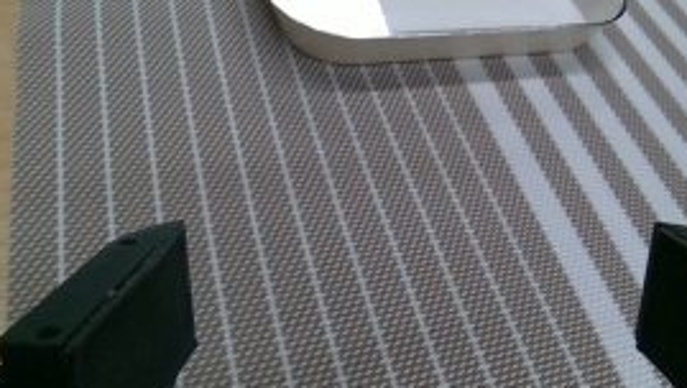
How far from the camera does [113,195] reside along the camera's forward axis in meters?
0.159

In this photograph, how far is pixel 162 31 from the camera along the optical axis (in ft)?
0.661

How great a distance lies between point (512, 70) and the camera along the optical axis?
8.57 inches

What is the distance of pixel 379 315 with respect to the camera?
149 millimetres

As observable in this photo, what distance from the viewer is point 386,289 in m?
0.154

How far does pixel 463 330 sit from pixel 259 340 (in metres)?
0.055

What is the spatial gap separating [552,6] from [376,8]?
0.084 meters

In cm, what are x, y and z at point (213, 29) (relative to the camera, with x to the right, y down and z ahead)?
(-4.7, -6.0, 20.6)

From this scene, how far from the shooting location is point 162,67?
191 mm

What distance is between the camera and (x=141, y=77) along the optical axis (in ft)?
0.614

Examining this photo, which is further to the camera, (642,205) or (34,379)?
(642,205)

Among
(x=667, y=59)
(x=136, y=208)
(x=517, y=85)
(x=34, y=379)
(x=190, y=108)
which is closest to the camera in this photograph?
(x=34, y=379)

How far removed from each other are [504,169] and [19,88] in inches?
6.21

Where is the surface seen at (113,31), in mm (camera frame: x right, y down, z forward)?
(-80, -56, 198)

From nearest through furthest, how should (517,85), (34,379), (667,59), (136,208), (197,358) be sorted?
(34,379) → (197,358) → (136,208) → (517,85) → (667,59)

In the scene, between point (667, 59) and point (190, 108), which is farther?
point (667, 59)

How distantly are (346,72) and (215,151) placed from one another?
0.192 ft

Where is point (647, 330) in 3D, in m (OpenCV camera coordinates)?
(0.052, 0.023, 0.090)

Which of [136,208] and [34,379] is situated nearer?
[34,379]

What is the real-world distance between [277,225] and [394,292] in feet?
0.127

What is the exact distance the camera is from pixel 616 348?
0.501 ft

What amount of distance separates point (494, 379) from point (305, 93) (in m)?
0.112

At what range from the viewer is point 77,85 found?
0.181 m
